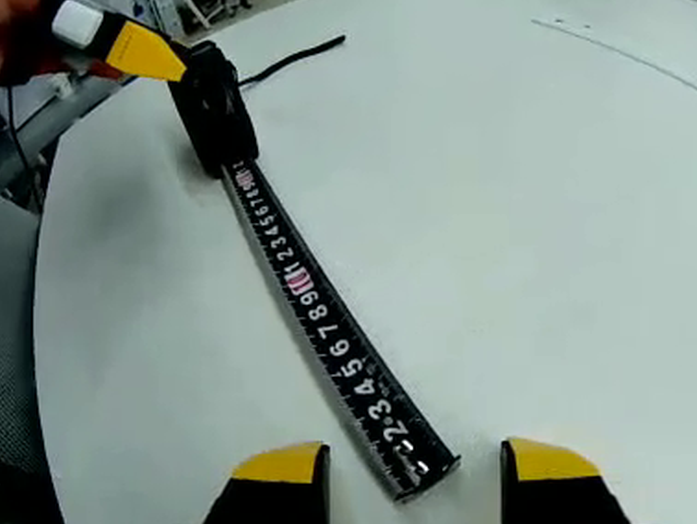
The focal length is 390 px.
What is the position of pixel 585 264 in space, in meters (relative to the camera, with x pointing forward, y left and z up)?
(0.157, -0.109, -0.001)

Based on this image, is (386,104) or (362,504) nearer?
(362,504)

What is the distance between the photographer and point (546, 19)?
0.357 m

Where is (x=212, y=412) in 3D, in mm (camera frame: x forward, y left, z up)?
(157, 62, -65)

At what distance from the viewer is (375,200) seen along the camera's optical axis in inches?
8.35

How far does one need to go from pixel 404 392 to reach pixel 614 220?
140mm

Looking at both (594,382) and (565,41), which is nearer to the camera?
(594,382)

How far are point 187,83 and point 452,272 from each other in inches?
8.16

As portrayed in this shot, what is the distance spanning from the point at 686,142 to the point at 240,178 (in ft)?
1.020

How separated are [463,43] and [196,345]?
0.350 metres

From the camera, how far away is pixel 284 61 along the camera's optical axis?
0.371m

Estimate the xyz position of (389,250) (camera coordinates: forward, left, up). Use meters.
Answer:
(0.189, -0.020, 0.006)

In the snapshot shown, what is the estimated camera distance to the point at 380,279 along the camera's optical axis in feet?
0.588

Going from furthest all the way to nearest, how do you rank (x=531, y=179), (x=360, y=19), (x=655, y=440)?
(x=360, y=19) → (x=531, y=179) → (x=655, y=440)

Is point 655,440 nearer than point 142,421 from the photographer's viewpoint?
Yes

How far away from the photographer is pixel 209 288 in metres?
0.201

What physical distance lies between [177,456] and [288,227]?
0.124 m

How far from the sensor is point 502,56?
30.0cm

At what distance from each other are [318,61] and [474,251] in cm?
28.8

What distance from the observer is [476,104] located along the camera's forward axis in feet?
0.833

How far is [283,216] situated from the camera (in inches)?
8.06

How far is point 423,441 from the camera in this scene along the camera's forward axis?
117 millimetres

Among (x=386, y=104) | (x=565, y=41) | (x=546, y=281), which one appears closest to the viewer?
(x=546, y=281)
